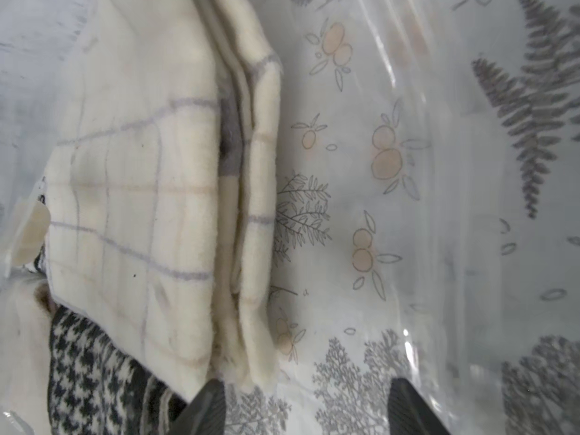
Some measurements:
Assuming they are the same real size, which would fill more of this camera's frame, the scarf seen at (x=153, y=180) or the houndstooth textile seen at (x=85, y=397)?
(A) the houndstooth textile (B) the scarf
B
Would `dist(the houndstooth textile seen at (x=85, y=397)) < dist(the scarf seen at (x=153, y=180))` evaluate to true, with dist measured from the camera?
(A) no (B) yes
A
If the photo is cropped starting at the lower edge, would the scarf seen at (x=153, y=180) be removed before the houndstooth textile seen at (x=85, y=397)?
(A) yes (B) no
B
If this photo were flipped upside down, would the scarf seen at (x=153, y=180) appear above the houndstooth textile seen at (x=85, y=397)?
(A) no (B) yes
A
